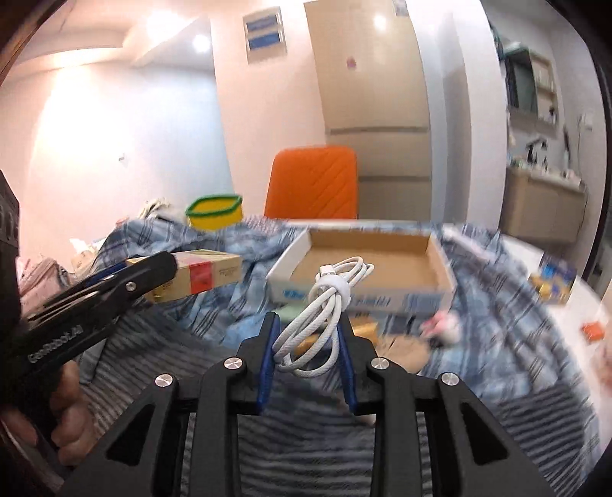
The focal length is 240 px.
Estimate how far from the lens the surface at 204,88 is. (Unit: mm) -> ~2598 millimeters.
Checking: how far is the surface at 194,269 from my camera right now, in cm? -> ~15.5 centimeters.
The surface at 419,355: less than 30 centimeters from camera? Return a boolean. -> True
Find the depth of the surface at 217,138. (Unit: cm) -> ~309.0 centimeters.
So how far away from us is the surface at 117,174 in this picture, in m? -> ~1.794 meters.
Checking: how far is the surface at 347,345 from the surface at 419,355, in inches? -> ~5.2 inches.
